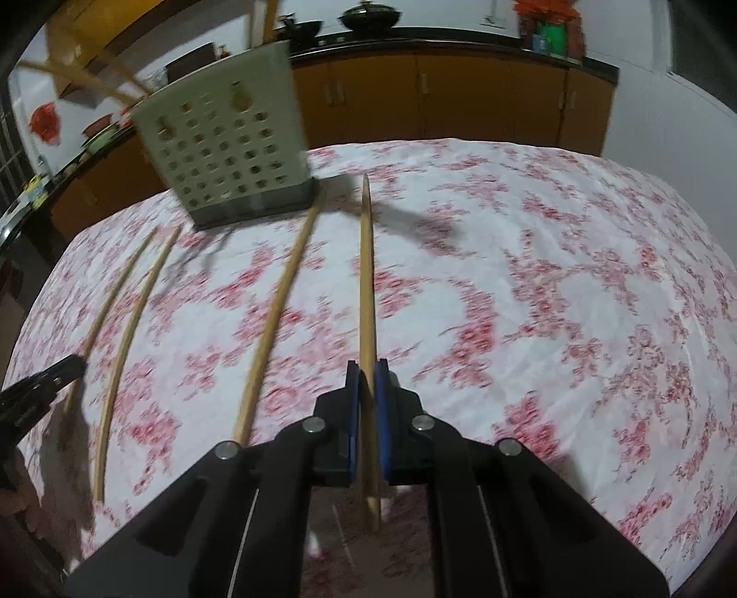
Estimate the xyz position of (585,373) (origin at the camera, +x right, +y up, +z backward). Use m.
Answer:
(0.116, -0.039, -0.113)

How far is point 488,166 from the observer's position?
0.847 ft

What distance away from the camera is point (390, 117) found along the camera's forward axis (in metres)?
1.136

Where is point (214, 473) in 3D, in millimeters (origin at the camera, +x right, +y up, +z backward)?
(-37, -42, -53)

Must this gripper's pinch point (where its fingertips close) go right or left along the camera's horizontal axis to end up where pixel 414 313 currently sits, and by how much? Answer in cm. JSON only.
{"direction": "right", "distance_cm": 2.5}

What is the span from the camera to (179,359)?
14.9cm

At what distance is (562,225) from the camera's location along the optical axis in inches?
7.47

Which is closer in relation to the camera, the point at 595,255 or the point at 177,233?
the point at 595,255

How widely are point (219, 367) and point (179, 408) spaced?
37 mm

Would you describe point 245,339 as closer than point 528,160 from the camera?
Yes

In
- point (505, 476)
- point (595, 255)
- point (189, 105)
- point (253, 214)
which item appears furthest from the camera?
point (253, 214)

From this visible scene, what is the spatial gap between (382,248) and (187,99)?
0.613ft

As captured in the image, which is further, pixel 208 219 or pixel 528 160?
pixel 528 160

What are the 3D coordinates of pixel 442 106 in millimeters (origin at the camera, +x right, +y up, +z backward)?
(358, 913, -1075)

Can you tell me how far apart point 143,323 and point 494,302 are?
9.81 inches

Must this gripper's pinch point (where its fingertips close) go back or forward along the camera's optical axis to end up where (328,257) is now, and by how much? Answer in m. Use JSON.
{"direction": "forward", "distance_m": 0.060}

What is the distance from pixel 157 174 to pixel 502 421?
6.317ft

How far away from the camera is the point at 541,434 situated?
10.1cm

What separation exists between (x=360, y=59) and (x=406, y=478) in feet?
4.523

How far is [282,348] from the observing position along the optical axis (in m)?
0.148

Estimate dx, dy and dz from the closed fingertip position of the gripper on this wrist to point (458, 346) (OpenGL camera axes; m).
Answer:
(0.045, 0.013, -0.008)

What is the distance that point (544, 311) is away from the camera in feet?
0.465

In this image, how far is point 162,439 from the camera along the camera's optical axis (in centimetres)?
11.6

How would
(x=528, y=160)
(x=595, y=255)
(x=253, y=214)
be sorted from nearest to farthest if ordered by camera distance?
(x=595, y=255)
(x=253, y=214)
(x=528, y=160)

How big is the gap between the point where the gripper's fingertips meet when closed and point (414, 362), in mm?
24

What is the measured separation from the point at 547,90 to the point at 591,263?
1.461 metres

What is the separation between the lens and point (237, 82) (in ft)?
0.443
